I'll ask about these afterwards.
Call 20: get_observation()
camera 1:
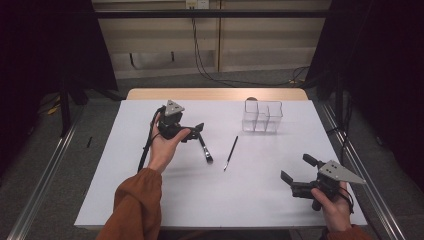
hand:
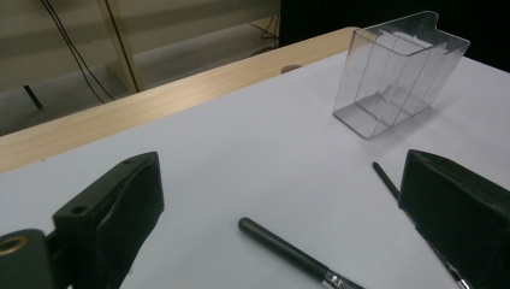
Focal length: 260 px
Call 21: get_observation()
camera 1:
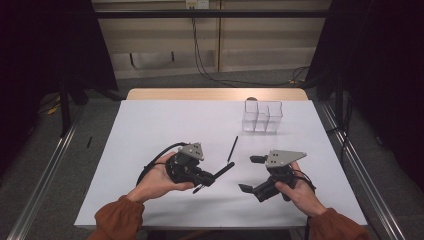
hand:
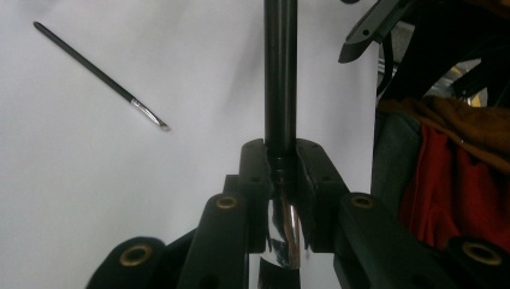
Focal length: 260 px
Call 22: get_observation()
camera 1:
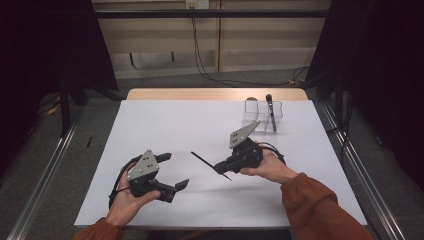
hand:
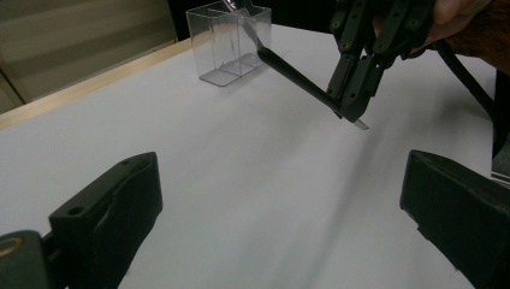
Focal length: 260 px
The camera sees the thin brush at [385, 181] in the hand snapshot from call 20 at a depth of 24.8 cm.
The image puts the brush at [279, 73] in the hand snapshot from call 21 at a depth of 8.0 cm.
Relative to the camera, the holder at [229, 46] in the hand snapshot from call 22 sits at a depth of 37.1 cm.
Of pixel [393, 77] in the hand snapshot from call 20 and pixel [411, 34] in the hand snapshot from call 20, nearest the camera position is pixel [393, 77] in the hand snapshot from call 20.
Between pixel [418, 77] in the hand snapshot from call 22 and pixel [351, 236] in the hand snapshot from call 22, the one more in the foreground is pixel [351, 236] in the hand snapshot from call 22.
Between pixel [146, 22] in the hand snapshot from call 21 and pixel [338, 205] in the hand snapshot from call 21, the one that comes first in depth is pixel [338, 205] in the hand snapshot from call 21.
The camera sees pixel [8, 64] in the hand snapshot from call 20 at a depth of 100.8 cm.
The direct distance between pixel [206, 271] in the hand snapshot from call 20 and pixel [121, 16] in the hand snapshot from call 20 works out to 132.4 cm.
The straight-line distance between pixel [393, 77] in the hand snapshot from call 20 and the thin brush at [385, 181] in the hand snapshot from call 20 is 9.7 cm.
